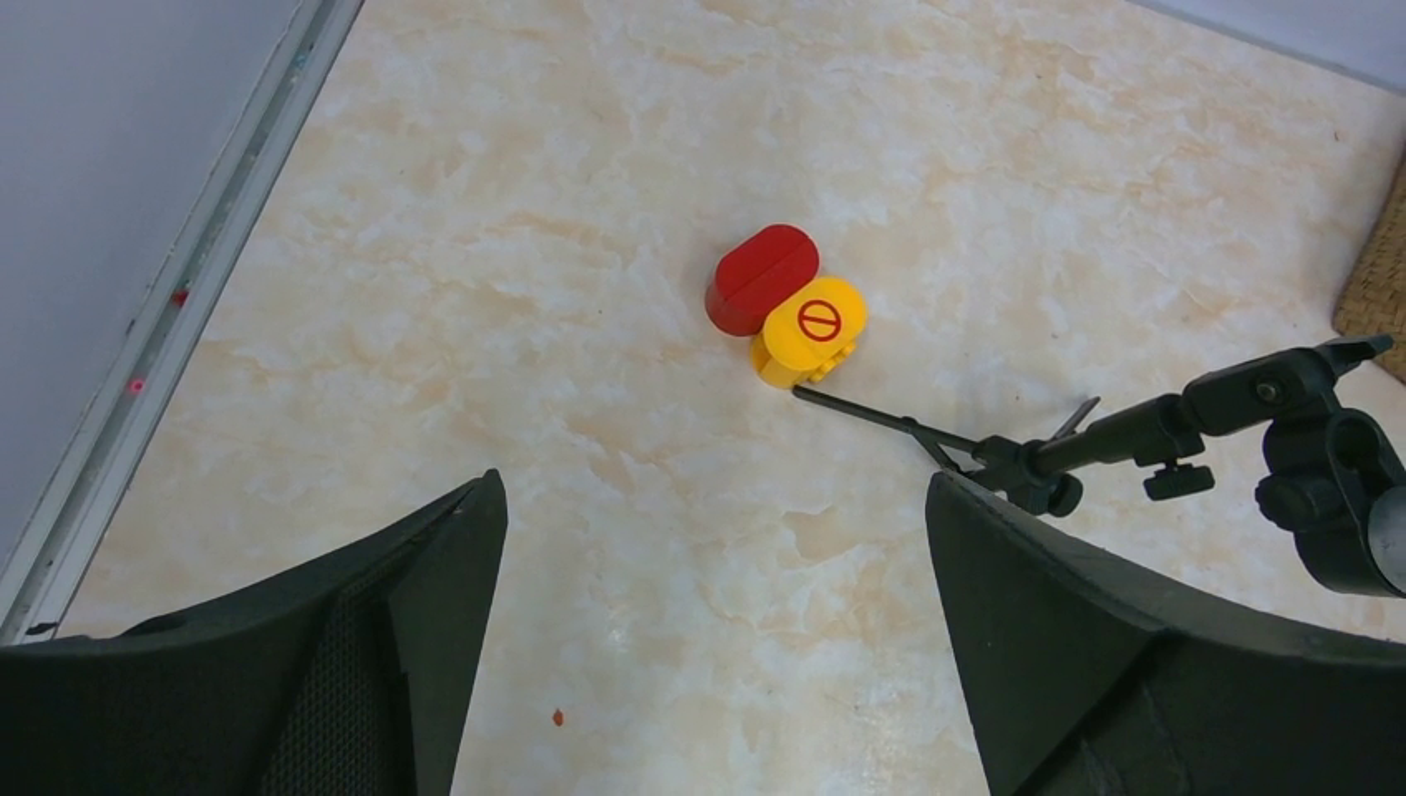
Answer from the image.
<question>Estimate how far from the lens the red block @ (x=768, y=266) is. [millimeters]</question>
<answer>382 mm</answer>
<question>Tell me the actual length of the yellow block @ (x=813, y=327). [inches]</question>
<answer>2.7 in</answer>
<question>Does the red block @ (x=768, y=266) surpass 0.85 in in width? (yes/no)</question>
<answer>yes</answer>
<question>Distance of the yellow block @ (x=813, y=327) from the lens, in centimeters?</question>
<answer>37.7 cm</answer>
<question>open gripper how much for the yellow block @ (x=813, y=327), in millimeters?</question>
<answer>43 mm</answer>
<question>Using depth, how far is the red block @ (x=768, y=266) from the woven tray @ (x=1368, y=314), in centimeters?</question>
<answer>42.5 cm</answer>
